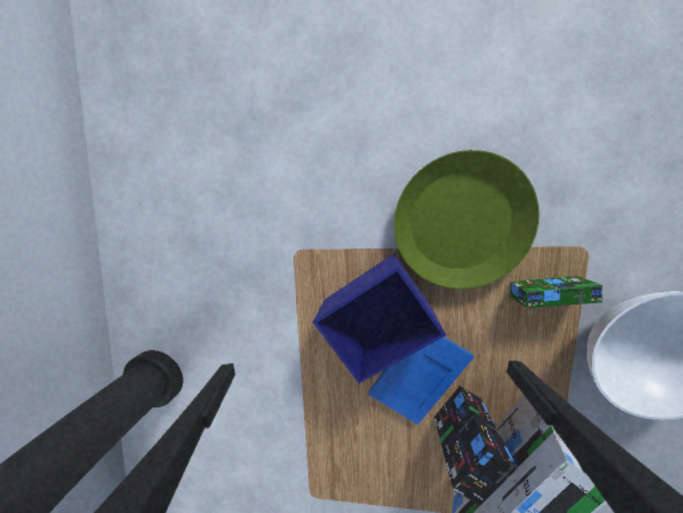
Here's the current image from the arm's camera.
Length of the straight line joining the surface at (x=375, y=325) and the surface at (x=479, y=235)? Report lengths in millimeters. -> 175 millimetres.
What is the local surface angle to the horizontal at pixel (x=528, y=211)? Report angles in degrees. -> 39 degrees.
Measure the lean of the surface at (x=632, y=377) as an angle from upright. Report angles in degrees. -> 48 degrees.
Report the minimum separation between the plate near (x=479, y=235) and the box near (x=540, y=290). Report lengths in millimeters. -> 19 millimetres.
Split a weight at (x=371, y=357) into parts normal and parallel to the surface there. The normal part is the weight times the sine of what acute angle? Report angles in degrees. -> 0 degrees.
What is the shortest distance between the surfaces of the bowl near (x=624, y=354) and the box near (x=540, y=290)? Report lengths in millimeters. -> 15 millimetres.
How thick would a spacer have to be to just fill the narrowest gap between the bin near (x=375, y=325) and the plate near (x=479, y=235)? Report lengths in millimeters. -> 7 millimetres.
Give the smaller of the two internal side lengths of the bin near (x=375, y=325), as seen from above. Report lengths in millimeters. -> 83 millimetres.
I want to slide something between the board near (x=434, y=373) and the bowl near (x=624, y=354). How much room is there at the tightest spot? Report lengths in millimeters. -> 117 millimetres.
